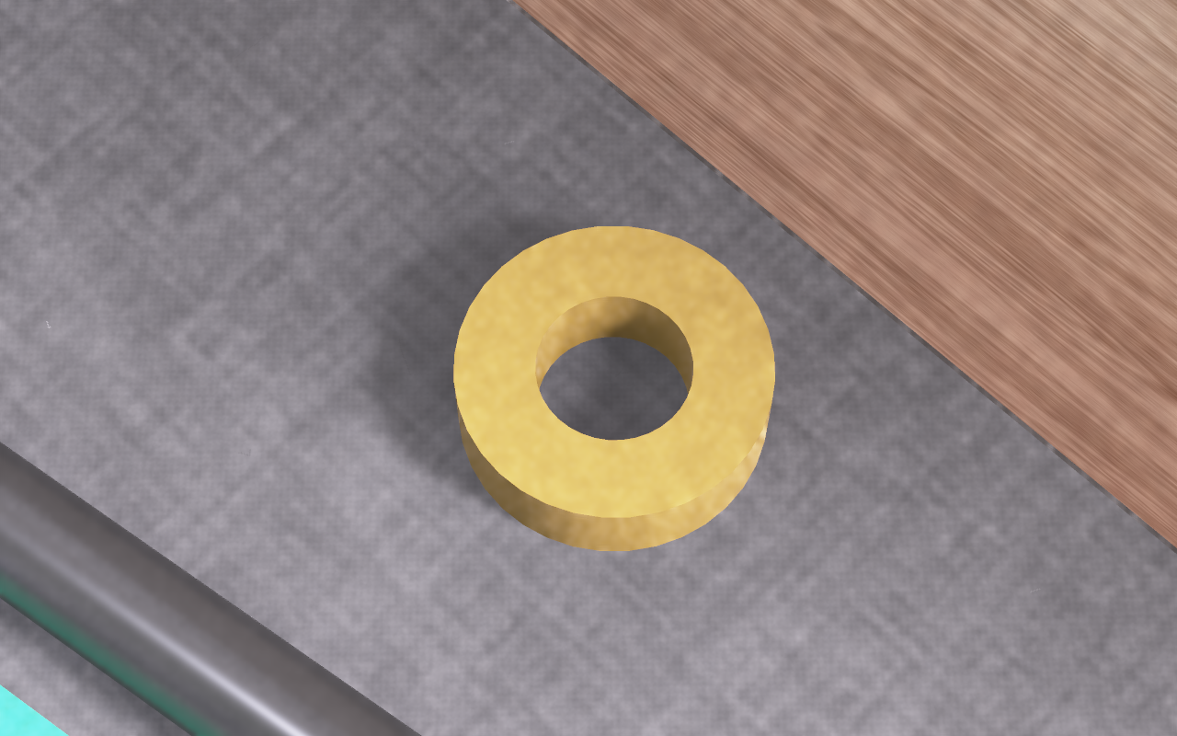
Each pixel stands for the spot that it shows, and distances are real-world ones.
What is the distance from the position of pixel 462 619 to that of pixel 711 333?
0.077m

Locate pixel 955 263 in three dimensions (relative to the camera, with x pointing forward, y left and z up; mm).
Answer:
(607, -101, 29)

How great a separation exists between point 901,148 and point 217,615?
0.248 metres

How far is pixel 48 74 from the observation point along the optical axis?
49.9cm

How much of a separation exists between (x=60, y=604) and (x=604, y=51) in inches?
12.31

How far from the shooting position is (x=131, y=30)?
0.504 meters

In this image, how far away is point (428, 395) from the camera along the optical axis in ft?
1.528

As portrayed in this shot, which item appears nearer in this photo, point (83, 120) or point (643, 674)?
point (643, 674)

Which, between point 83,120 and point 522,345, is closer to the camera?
point 522,345

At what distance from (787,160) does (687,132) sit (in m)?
0.047

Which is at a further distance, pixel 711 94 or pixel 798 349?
pixel 711 94

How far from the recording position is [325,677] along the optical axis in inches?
16.46

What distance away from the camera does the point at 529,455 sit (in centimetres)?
43.9

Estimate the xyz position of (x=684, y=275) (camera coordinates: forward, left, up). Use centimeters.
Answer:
(45.6, -2.0, 1.9)

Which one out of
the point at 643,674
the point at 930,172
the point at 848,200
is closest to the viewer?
the point at 643,674

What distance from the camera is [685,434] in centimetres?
44.1

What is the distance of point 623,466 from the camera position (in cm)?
43.8

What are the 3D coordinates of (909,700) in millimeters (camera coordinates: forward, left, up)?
(438, -64, -66)

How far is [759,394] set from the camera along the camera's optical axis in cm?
44.5

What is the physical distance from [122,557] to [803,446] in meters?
0.140

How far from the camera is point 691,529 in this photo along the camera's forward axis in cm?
45.1

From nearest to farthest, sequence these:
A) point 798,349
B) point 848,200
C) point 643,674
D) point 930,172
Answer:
1. point 643,674
2. point 798,349
3. point 930,172
4. point 848,200

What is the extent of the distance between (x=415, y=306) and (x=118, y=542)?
0.085m
